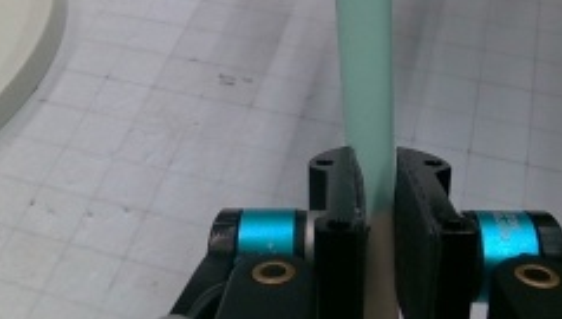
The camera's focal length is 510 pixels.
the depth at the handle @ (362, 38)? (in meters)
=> 0.111
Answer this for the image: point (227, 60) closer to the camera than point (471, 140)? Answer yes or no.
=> no
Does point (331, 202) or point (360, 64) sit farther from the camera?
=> point (360, 64)
